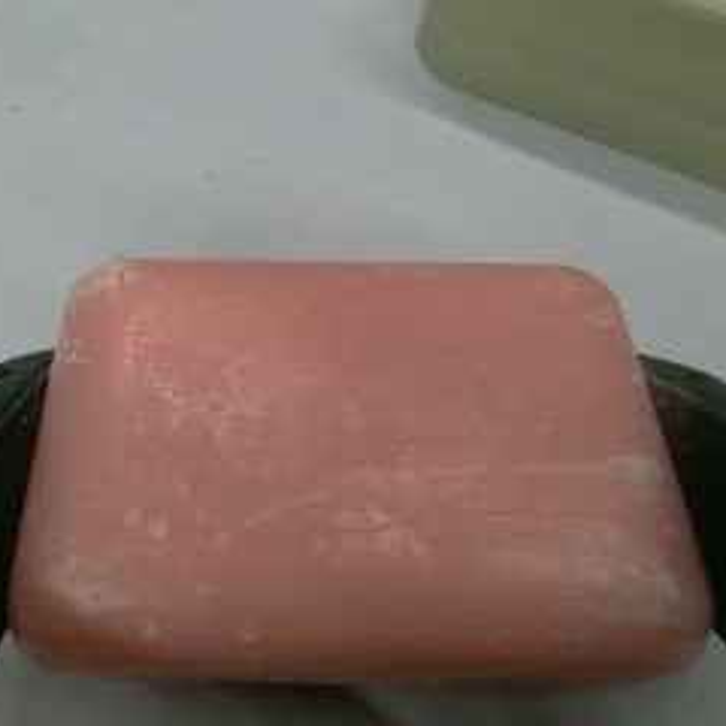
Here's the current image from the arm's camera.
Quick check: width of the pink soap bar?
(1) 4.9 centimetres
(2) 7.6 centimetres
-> 1
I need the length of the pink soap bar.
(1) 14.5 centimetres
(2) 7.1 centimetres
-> 2
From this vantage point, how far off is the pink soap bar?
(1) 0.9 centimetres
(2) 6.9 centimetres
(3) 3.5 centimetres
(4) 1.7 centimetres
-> 2
